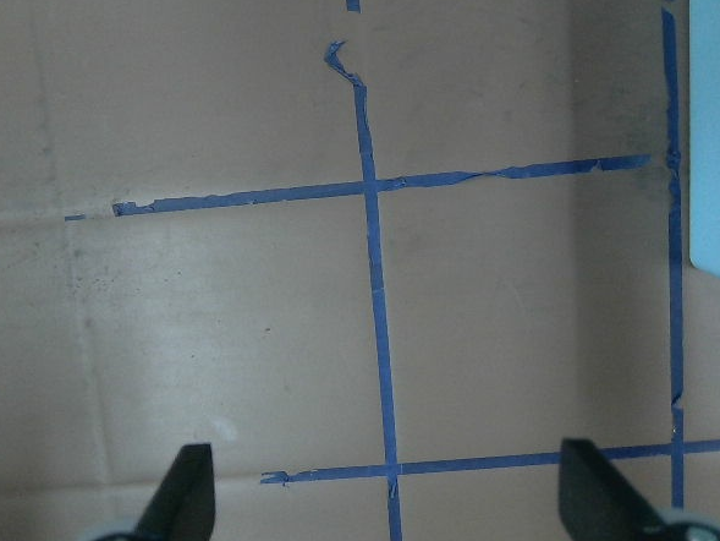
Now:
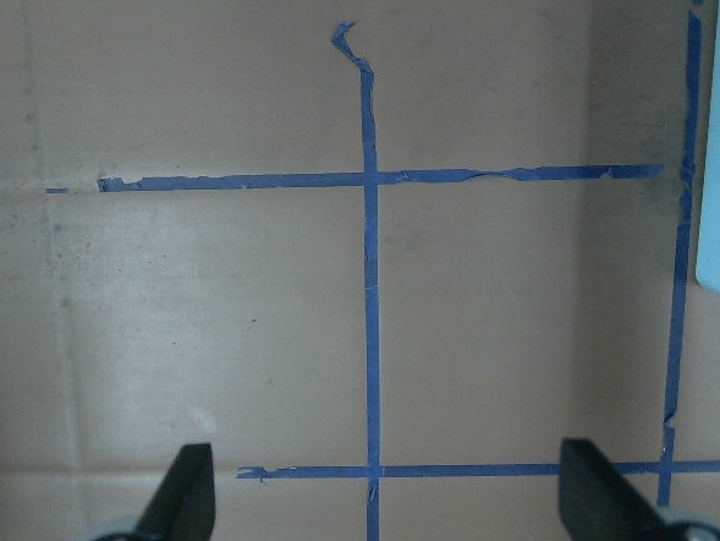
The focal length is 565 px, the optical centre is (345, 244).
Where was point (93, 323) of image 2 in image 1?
[115, 342]
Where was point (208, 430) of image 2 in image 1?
[229, 438]
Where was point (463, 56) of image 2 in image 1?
[450, 65]
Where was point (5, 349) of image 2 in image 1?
[33, 372]
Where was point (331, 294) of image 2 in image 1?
[340, 299]
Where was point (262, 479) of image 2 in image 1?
[284, 483]
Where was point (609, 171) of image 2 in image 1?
[598, 164]
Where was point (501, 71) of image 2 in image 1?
[487, 77]
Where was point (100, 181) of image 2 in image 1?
[115, 206]
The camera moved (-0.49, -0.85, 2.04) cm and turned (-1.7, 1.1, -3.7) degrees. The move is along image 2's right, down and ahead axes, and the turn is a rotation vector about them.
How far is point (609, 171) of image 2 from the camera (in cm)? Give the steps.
Match in image 1: (598, 164)
Lens distortion: small
With the camera's turn undone = (598, 164) rotated by (1.7, -1.1, 3.7) degrees = (591, 164)
Parallax in x = 591 - 609 = -18 px
Pixels from centre = 591 - 345 = 246 px
Depth = (focal length * move right - pixels from centre * move ahead) / parallax = (565 * (-0.49) - 246 * 2.04) / (-18) = (-276.85 - 501.84) / (-18) = -778.69 / (-18) = 43.3 cm
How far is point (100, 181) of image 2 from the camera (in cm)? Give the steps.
Match in image 1: (115, 206)
Lens distortion: small
With the camera's turn undone = (115, 206) rotated by (1.7, -1.1, 3.7) degrees = (105, 173)
Parallax in y = 173 - 181 = -8 px, too small to triangulate
Depth: about 43.6 cm
